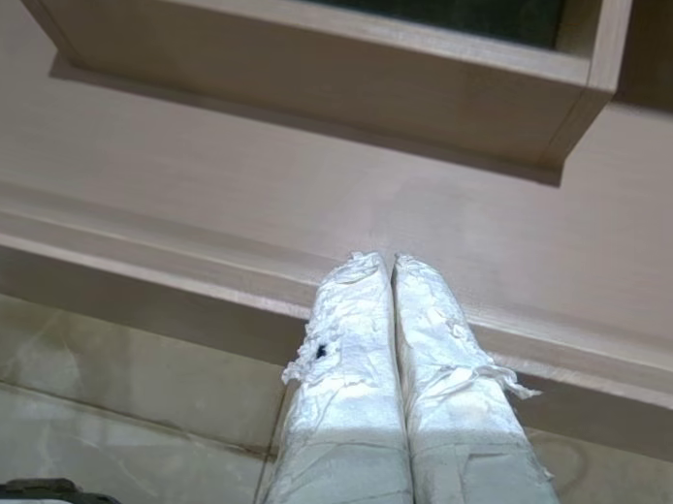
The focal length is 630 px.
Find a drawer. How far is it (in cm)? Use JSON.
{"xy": [480, 100], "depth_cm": 43.6}
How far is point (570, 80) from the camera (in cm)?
39.2
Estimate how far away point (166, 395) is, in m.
0.72
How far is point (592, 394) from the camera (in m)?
0.29
